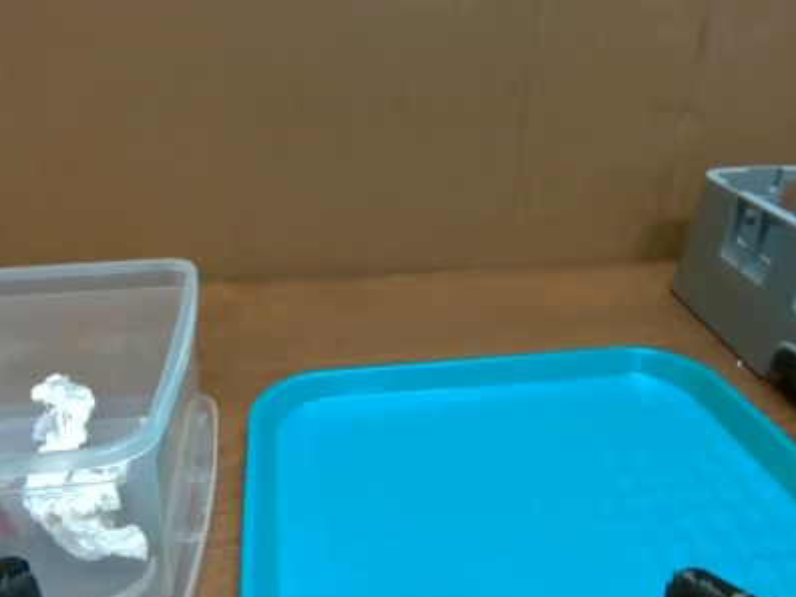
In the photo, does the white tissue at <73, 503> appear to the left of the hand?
Yes

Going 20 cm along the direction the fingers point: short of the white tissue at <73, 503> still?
No

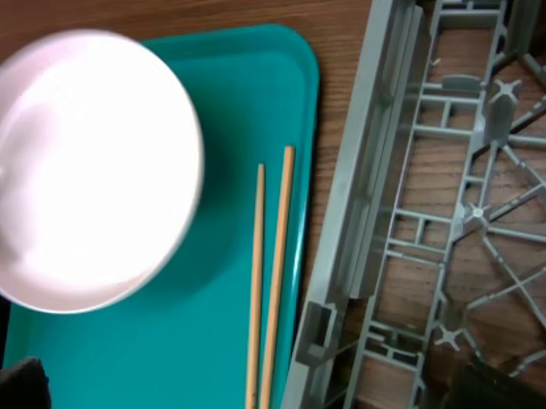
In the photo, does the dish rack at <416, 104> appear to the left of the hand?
No

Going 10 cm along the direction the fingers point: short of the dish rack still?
Yes

